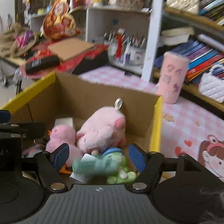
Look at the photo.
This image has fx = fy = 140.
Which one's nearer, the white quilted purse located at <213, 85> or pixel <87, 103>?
pixel <87, 103>
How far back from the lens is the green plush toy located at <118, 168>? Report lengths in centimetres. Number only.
19.8
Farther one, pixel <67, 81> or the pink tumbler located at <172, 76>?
pink tumbler located at <172, 76>
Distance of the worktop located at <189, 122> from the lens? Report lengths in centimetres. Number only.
39.5
